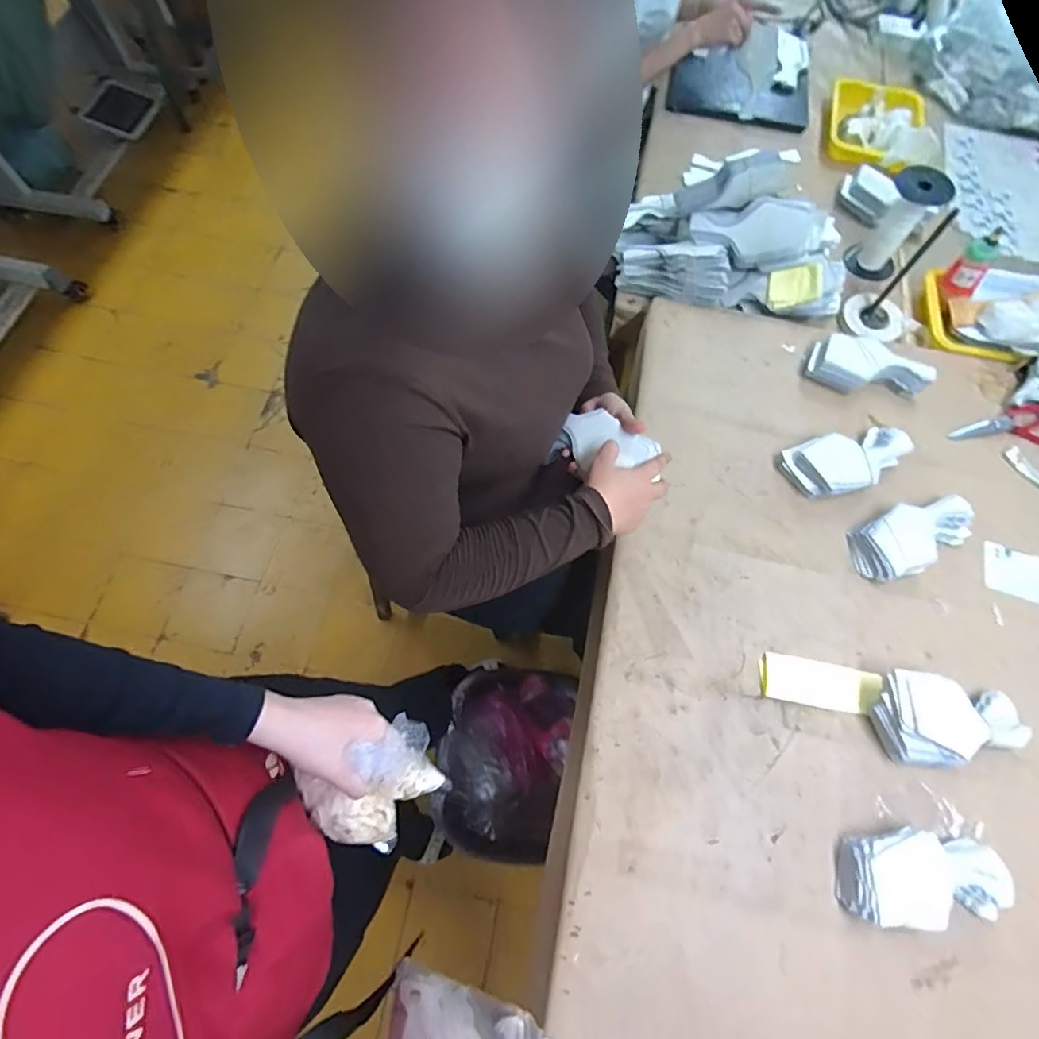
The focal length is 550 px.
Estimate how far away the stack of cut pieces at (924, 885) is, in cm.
62.9
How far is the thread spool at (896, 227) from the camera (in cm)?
99.8
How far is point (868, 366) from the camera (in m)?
0.876
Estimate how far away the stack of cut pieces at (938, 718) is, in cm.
68.2
